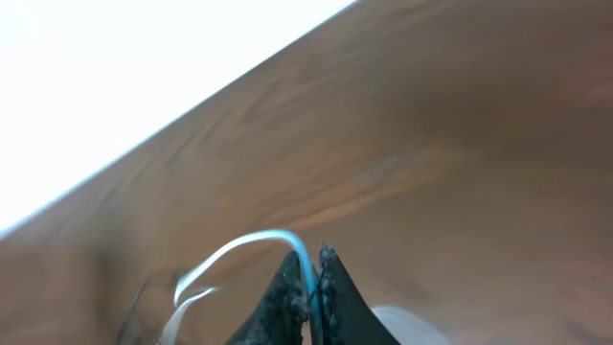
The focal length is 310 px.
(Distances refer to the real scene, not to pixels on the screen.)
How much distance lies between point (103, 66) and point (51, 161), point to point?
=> 12.4 inches.
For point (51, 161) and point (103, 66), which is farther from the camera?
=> Point (51, 161).
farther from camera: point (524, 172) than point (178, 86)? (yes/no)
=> No.
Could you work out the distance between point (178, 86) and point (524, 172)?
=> 22.3 inches.
